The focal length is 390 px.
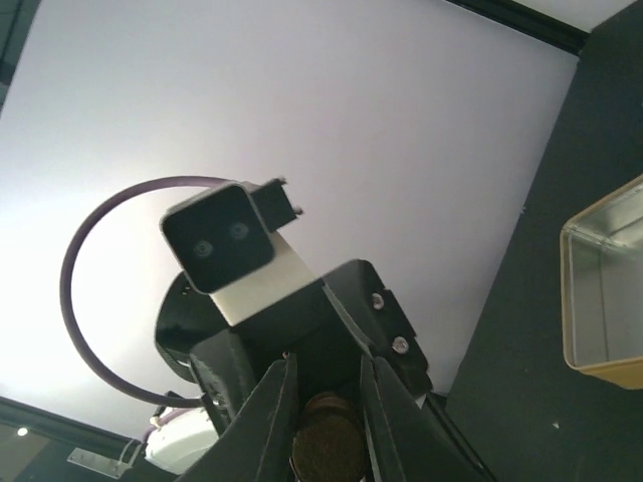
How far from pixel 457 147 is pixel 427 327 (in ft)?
1.16

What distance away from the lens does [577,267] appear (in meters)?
0.45

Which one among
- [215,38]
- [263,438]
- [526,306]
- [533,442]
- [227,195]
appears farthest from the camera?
[215,38]

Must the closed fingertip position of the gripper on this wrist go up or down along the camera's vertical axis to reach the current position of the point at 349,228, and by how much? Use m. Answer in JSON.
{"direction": "up", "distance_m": 0.060}

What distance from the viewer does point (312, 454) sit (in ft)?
0.26

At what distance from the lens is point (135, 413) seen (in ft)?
2.53

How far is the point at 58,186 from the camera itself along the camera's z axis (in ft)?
2.43

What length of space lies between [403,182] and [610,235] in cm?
36.2

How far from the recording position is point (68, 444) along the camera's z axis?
0.77 metres

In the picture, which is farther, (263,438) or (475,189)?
(475,189)

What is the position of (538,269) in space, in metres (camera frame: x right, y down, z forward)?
(0.329, 0.041, 0.582)

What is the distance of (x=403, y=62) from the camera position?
0.74 m

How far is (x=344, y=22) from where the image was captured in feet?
2.40

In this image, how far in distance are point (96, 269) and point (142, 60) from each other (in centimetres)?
40.3

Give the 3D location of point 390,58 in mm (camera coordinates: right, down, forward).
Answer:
(137, -347, 738)

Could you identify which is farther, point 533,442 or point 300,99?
point 300,99

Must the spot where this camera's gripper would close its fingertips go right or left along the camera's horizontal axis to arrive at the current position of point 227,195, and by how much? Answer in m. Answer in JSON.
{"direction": "left", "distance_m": 0.039}

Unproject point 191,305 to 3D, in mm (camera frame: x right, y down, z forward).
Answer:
(-81, 41, 253)

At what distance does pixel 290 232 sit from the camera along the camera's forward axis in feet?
2.47

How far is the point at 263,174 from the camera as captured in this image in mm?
746

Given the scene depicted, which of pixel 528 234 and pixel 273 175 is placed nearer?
pixel 528 234

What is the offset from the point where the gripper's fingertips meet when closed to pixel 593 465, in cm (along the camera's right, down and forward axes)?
(27.0, 18.8, 28.9)

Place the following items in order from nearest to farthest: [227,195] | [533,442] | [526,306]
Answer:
[227,195]
[533,442]
[526,306]

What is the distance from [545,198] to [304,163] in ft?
1.36

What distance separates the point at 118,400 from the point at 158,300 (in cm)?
22.1

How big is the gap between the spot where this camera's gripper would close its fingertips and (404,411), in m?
0.03

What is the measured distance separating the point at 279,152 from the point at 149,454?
0.53 metres
